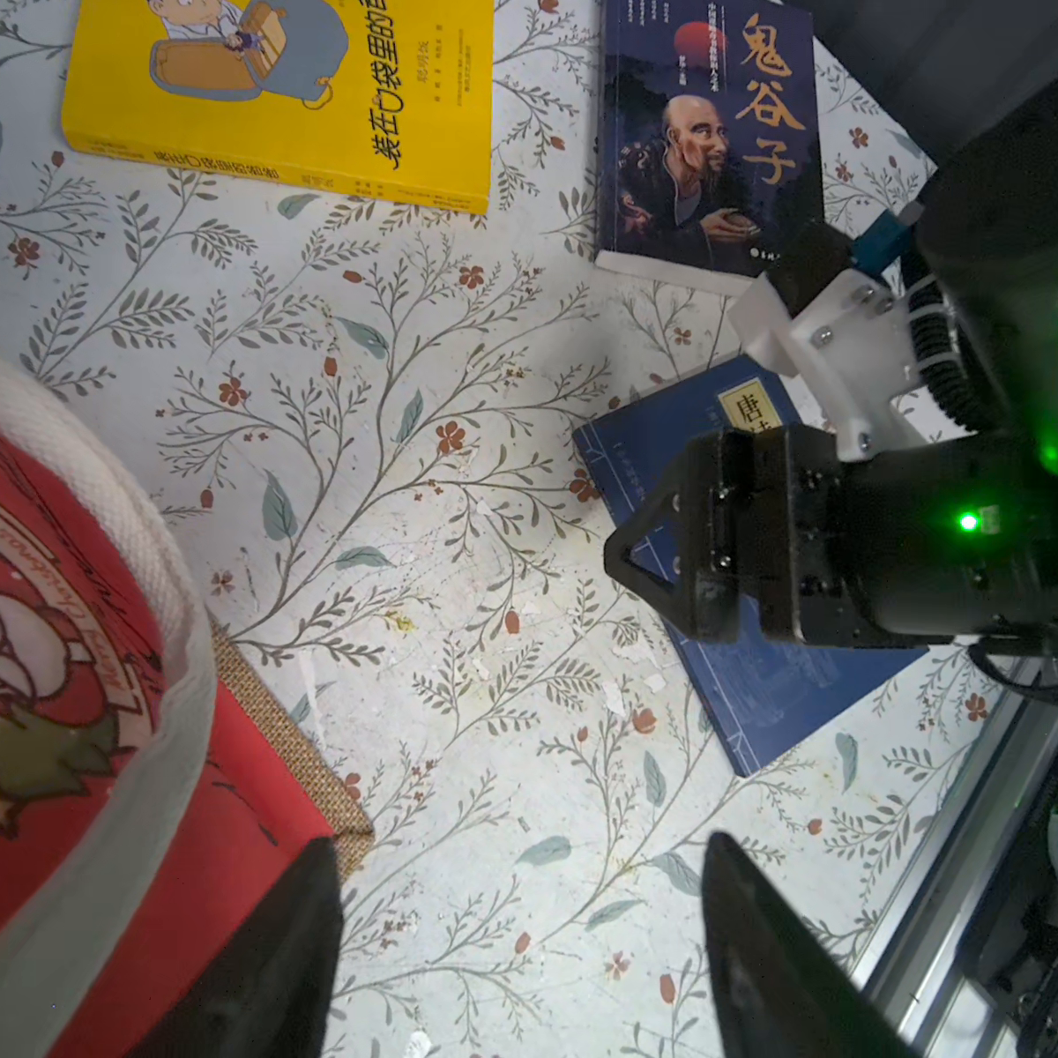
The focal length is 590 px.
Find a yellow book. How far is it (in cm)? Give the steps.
Location: (313, 93)
Edges: (70, 60), (490, 109)
Size in the image = √((490 − 70)² + (109 − 60)²) = 423 px
Actual size ≈ 21.1 cm
Distance from the camera = focal length × actual size ÷ size in the image = 590 × 21.1 ÷ 423 = 29.4 cm
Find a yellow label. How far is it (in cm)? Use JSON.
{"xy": [748, 406], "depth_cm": 33.4}
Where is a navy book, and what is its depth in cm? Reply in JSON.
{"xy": [706, 122], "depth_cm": 37.2}
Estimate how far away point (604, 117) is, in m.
0.362
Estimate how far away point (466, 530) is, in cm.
29.7
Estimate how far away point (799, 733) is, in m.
0.298
